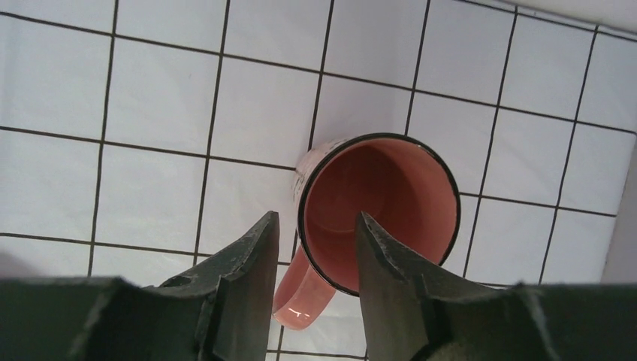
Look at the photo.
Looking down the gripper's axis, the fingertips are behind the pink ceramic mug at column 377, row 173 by 3.6 in.
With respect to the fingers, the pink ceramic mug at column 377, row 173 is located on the right.
